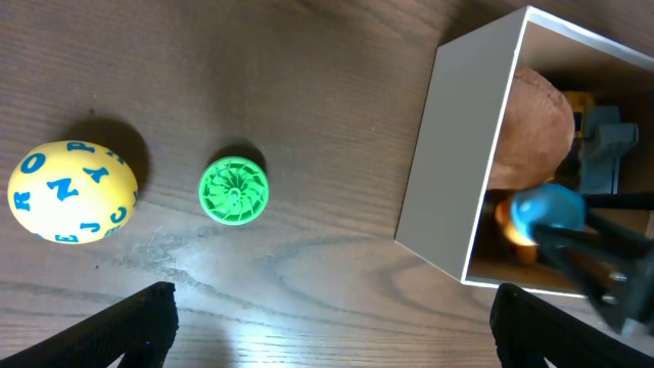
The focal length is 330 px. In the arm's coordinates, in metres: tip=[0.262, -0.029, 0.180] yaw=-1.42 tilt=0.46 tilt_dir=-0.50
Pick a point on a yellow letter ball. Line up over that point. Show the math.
Yellow letter ball: pixel (71, 191)
Going straight down, the gripper lands at: (264, 208)
Offset right in the image ~ -0.112 m
Offset up in the image ~ 0.020 m
Image right, in the arm's axes = (cos(yaw), sin(yaw)) = (cos(-1.42), sin(-1.42)) = (0.150, -0.989)
Image up, in the arm's axes = (-sin(yaw), cos(yaw)) = (0.989, 0.150)
Move = offset right * image right + offset up * image up = -0.112 * (0.150, -0.989) + 0.020 * (0.989, 0.150) = (0.003, 0.114) m
New position = tip + move = (0.262, -0.029) + (0.003, 0.114) = (0.265, 0.085) m
Distance to move = sqrt(0.003**2 + 0.114**2) = 0.114 m
Lined up to begin with (within 0.02 m)? 0.114 >= 0.02, so no
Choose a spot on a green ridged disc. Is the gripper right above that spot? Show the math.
Green ridged disc: pixel (234, 191)
Going straight down, the gripper lands at: (264, 208)
Offset right in the image ~ -0.022 m
Offset up in the image ~ 0.013 m
Image right, in the arm's axes = (cos(yaw), sin(yaw)) = (cos(-1.42), sin(-1.42)) = (0.150, -0.989)
Image up, in the arm's axes = (-sin(yaw), cos(yaw)) = (0.989, 0.150)
Move = offset right * image right + offset up * image up = -0.022 * (0.150, -0.989) + 0.013 * (0.989, 0.150) = (0.010, 0.024) m
New position = tip + move = (0.262, -0.029) + (0.010, 0.024) = (0.272, -0.005) m
Distance to move = sqrt(0.010**2 + 0.024**2) = 0.026 m
Lined up (within 0.02 m)? 0.026 >= 0.02, so no
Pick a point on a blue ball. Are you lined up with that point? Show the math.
Blue ball: pixel (546, 209)
Going straight down, the gripper lands at: (264, 208)
Offset right in the image ~ 0.205 m
Offset up in the image ~ 0.001 m
Image right, in the arm's axes = (cos(yaw), sin(yaw)) = (cos(-1.42), sin(-1.42)) = (0.150, -0.989)
Image up, in the arm's axes = (-sin(yaw), cos(yaw)) = (0.989, 0.150)
Move = offset right * image right + offset up * image up = 0.205 * (0.150, -0.989) + 0.001 * (0.989, 0.150) = (0.032, -0.203) m
New position = tip + move = (0.262, -0.029) + (0.032, -0.203) = (0.294, -0.232) m
Distance to move = sqrt(0.032**2 + (-0.203)**2) = 0.206 m
Lined up (within 0.02 m)? 0.206 >= 0.02, so no
